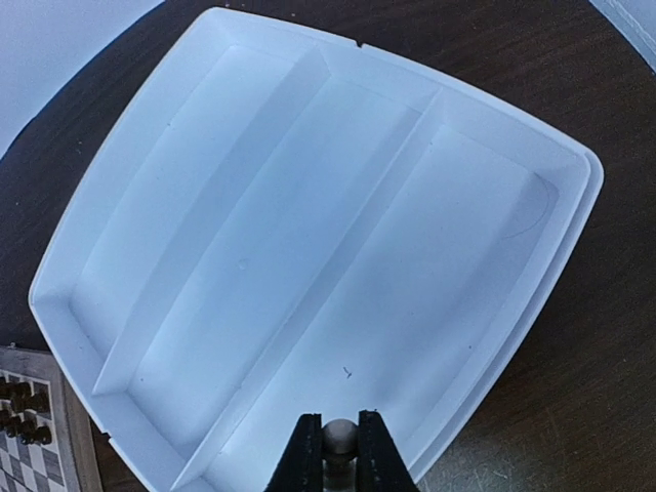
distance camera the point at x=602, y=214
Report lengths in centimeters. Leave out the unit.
15.1

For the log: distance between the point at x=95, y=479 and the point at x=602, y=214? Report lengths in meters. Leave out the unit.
0.400

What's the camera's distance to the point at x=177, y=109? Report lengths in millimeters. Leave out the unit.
235

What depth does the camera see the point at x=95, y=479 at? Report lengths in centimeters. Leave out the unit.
18.9

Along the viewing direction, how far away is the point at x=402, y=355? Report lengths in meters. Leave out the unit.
0.162

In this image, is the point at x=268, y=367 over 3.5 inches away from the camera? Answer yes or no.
yes

